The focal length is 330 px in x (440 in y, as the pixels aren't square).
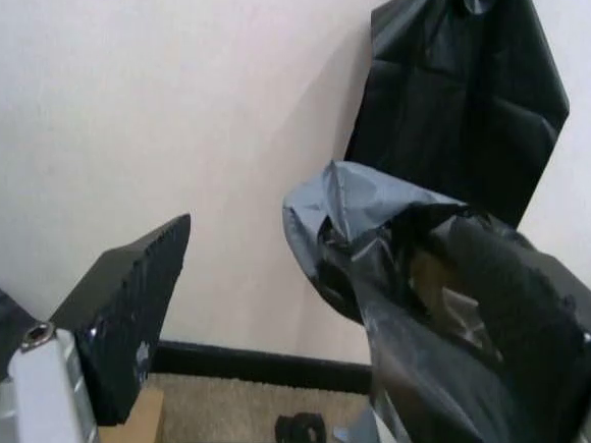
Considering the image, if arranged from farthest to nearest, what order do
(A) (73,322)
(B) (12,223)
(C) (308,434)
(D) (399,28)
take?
(C) (308,434), (B) (12,223), (D) (399,28), (A) (73,322)

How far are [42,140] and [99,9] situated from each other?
0.147m

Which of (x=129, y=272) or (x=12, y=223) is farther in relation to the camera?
(x=12, y=223)

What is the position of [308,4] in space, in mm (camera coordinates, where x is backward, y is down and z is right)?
(-399, -196, 16)

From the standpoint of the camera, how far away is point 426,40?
1.270 ft

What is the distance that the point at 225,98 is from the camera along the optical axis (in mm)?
425

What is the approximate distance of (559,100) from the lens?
40.5cm

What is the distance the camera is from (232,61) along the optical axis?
1.348 feet

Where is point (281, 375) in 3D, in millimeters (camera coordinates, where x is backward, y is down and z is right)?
(-596, 210, -24)

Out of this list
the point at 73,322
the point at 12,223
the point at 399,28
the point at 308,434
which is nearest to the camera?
the point at 73,322

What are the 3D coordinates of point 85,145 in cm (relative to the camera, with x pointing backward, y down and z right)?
(-42.2, -7.4, -27.1)

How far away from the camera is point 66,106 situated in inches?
15.87

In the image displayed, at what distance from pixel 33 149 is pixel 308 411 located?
1.684 feet

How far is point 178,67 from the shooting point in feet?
1.329

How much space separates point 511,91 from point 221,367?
530 mm

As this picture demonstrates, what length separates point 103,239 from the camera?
1.536 feet

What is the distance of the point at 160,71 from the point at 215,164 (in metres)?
0.109

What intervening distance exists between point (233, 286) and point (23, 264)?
0.983 ft

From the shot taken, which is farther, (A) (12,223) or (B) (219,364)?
(B) (219,364)

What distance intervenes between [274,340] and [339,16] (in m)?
0.395

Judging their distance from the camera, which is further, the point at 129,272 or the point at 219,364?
the point at 219,364

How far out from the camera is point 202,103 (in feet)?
1.387

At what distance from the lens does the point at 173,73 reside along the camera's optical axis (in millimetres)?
407
